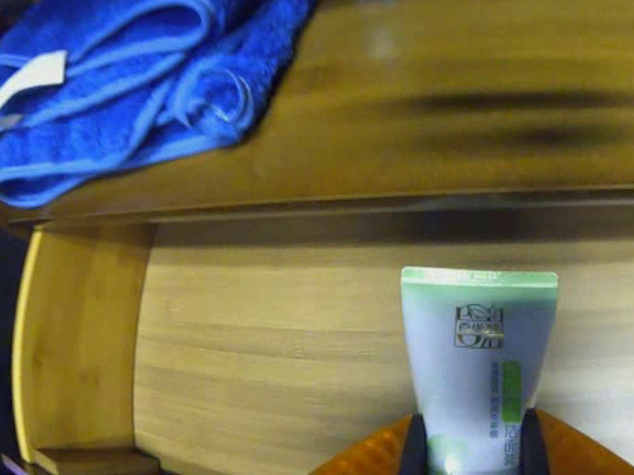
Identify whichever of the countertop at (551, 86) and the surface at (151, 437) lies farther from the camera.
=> surface at (151, 437)
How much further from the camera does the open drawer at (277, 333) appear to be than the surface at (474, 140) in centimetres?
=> 14.0
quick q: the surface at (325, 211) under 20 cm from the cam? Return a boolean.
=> True
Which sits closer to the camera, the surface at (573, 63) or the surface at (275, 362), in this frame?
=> surface at (573, 63)
